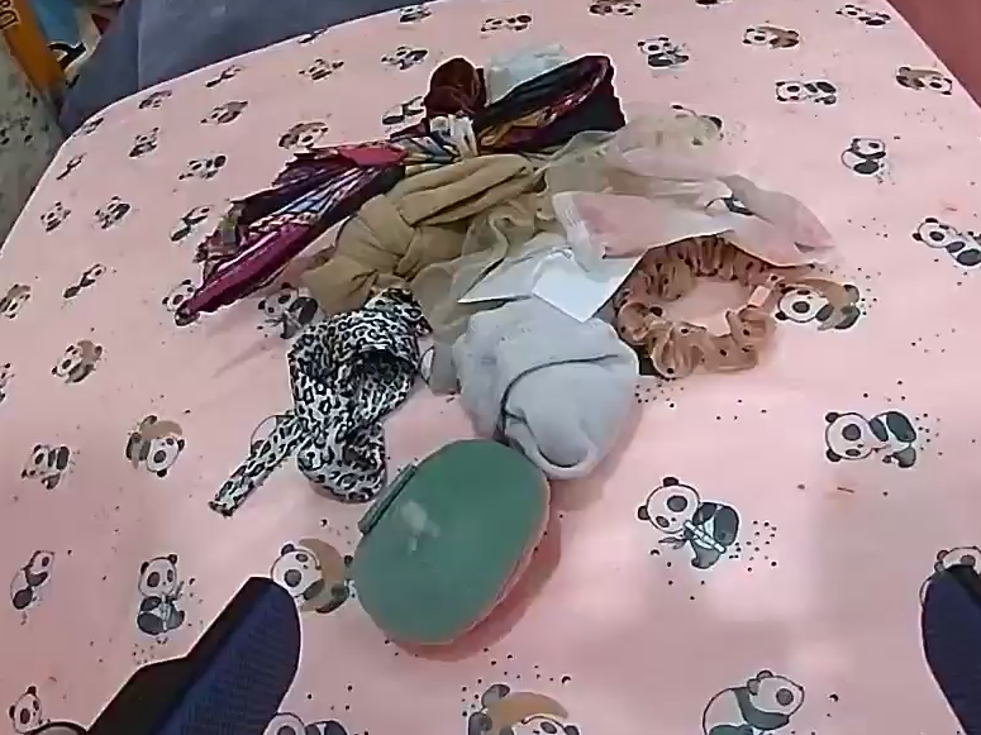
- Reading this image like a line of English text, which would you reach first, the leopard-print strip or the orange scrunchie?
- The leopard-print strip
- If a laser dot intended for the leopard-print strip fell on the grey sock seen at (x=553, y=402), would the dot be off to the left or right of where it should be?
- Right
- Turning the photo upside down by spinning it 180 degrees, on which side would the orange scrunchie appear, left or right?
- Left
